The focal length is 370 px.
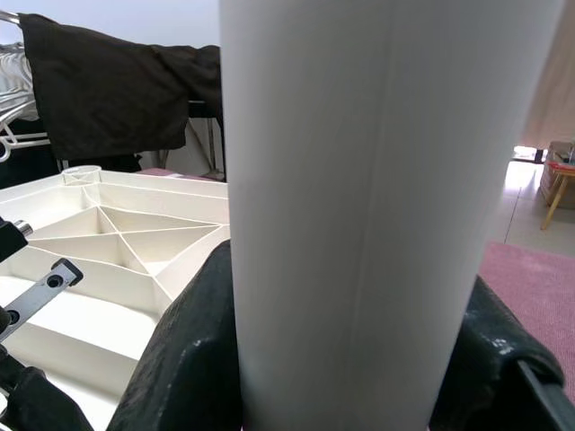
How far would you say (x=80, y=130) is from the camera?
2.700ft

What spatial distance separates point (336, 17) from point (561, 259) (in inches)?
17.94

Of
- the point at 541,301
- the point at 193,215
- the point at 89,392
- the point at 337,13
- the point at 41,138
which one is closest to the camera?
the point at 337,13

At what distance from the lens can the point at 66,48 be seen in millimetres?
791

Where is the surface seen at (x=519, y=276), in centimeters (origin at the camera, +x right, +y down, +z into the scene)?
(22.9, 6.8, 36.0)

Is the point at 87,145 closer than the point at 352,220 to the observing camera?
No

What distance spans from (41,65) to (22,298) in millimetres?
811

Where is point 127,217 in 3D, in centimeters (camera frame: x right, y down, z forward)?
(-18.8, 1.2, 42.0)

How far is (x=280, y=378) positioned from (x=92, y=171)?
1.769 ft

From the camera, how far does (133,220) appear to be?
1.363 ft

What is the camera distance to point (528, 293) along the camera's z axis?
1.093 ft

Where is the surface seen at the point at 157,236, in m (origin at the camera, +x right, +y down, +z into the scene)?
(-0.133, 0.029, 0.367)

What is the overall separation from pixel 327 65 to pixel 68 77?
0.935 metres

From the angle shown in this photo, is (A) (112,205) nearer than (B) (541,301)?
No

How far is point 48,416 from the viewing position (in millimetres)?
145

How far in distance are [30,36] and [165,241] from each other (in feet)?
2.244

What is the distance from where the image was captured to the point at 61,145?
807 mm

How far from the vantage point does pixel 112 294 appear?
0.297 m

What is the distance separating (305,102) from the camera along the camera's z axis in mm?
50

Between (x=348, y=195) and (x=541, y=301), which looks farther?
(x=541, y=301)

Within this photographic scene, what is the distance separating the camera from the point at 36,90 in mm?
769

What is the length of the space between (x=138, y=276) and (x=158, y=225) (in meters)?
0.124

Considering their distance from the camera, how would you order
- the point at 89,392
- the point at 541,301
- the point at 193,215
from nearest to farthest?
1. the point at 89,392
2. the point at 541,301
3. the point at 193,215
